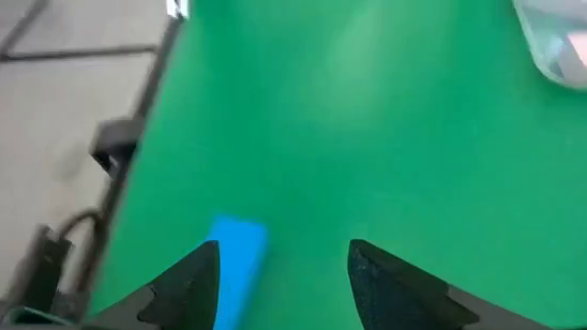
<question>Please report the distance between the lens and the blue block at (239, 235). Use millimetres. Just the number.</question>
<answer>175</answer>
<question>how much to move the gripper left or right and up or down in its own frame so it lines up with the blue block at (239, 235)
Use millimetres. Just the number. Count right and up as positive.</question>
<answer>[-16, -25]</answer>
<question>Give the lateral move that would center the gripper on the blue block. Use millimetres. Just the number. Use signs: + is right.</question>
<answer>-16</answer>
